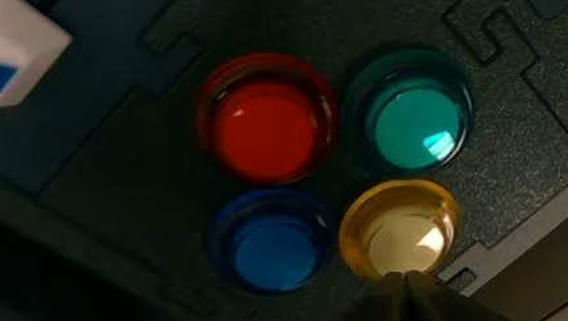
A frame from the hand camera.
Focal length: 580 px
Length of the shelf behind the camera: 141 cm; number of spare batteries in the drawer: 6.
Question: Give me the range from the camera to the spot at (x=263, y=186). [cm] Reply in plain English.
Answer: Roughly 14.2 cm from the viewpoint.

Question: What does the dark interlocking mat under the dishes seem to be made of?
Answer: Foam or rubber

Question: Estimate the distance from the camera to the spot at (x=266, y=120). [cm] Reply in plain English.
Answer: Somewhere near 12.5 cm.

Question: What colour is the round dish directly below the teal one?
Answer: Yellow

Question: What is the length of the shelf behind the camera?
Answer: 141 cm

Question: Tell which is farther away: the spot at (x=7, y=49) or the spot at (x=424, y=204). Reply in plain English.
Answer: The spot at (x=424, y=204), by depth.

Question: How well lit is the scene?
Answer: Dimly lit

